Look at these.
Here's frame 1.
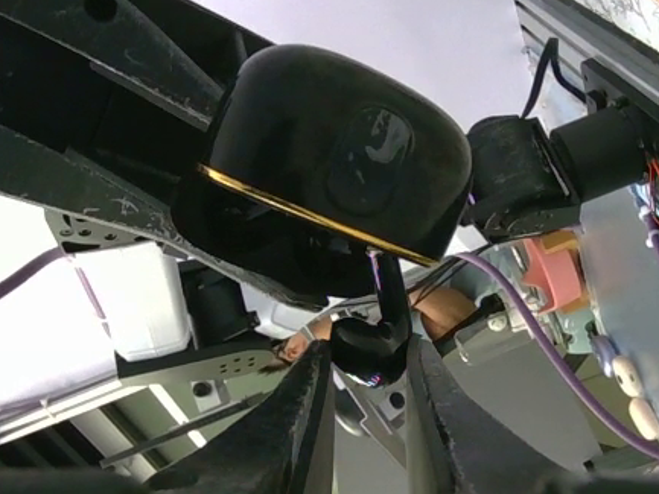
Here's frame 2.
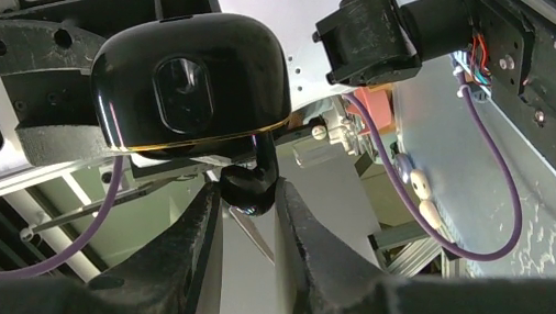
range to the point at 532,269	55.7 cm
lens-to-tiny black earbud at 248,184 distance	13.7 cm
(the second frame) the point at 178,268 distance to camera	7.7 cm
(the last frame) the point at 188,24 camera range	11.9 cm
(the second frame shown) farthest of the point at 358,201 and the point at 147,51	the point at 358,201
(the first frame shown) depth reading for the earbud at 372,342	13.8 cm
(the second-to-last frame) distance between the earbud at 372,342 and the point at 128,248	26.2 cm
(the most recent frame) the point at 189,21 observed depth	12.0 cm
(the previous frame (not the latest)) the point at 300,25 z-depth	73.3 cm
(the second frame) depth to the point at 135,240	343.9 cm
